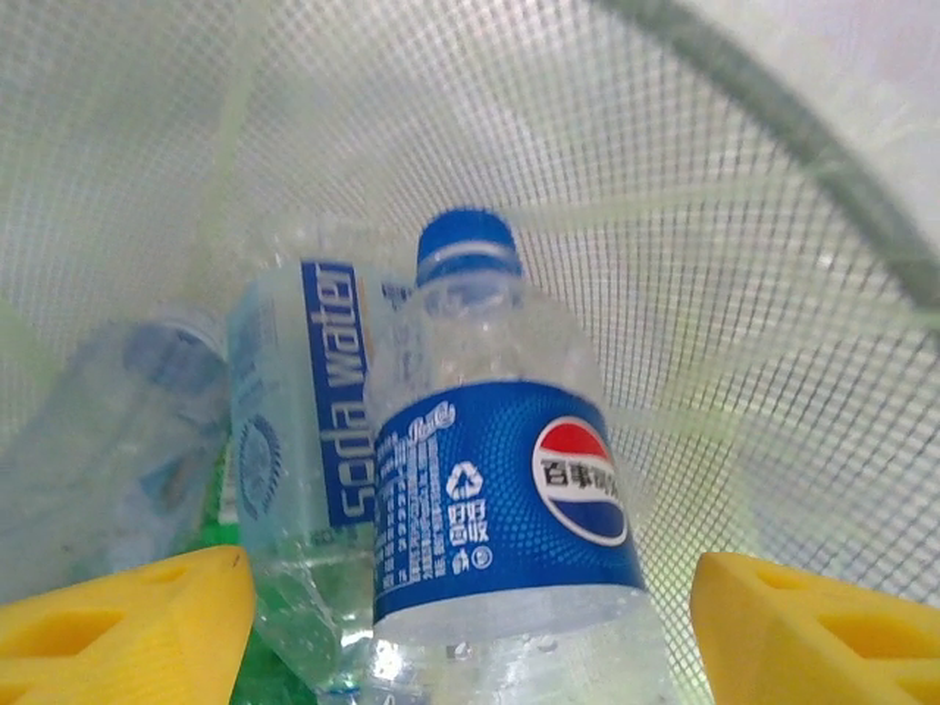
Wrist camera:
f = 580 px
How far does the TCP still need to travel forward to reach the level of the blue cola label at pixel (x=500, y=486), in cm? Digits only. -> 1.0
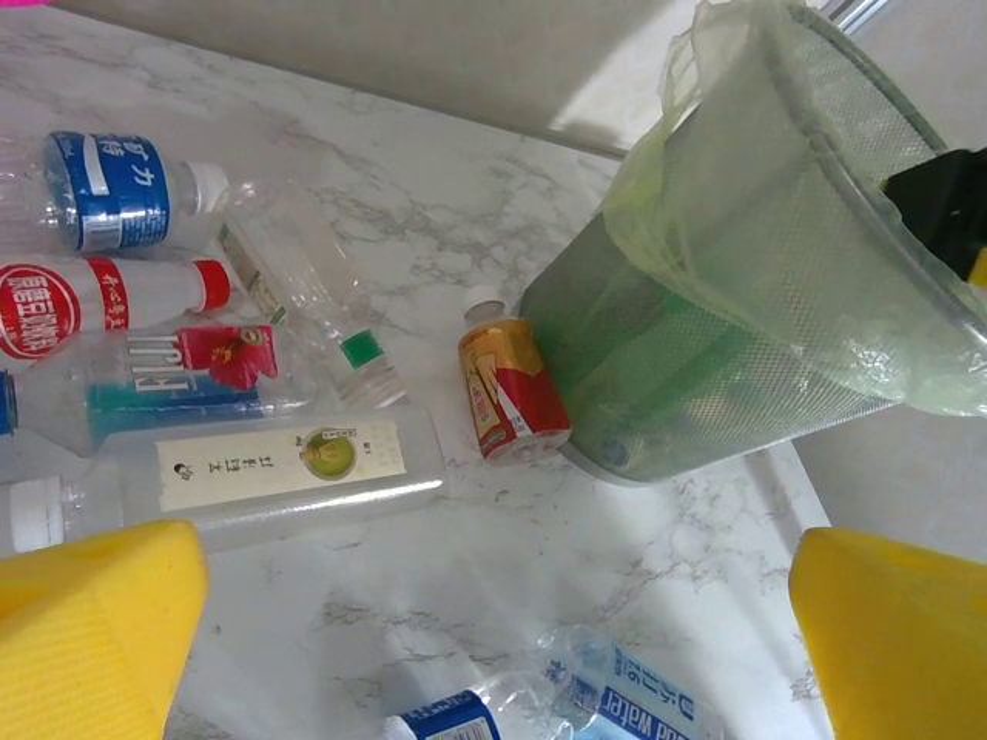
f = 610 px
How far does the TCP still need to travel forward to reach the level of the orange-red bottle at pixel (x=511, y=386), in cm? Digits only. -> 28.8
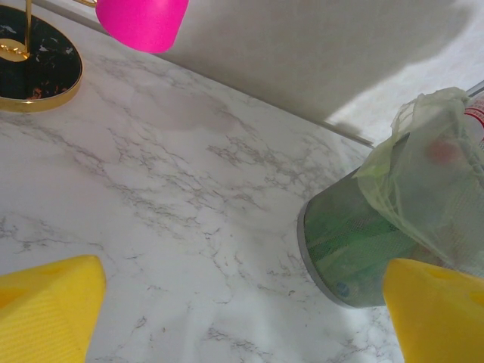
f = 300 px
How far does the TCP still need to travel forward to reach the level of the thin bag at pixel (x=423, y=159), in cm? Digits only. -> 24.5
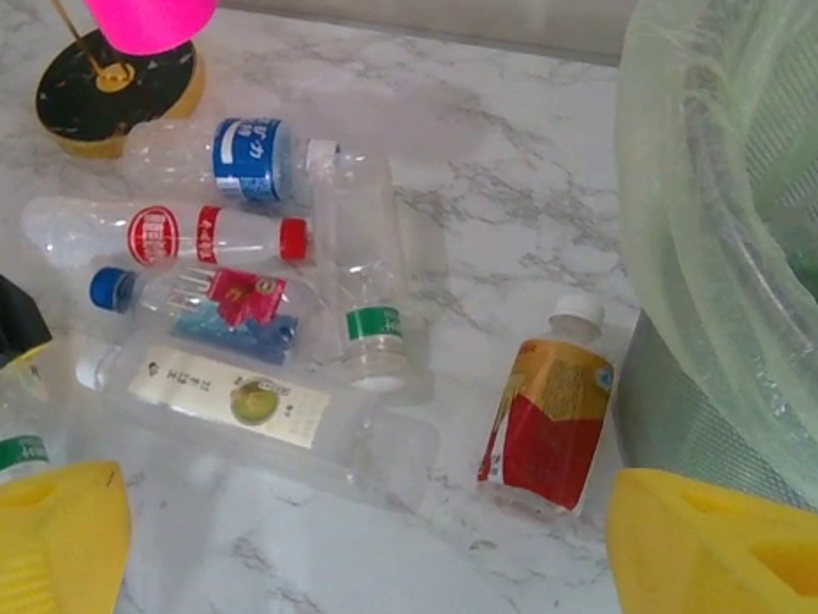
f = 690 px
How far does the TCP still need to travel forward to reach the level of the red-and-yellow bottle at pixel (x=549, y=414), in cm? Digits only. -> 23.4
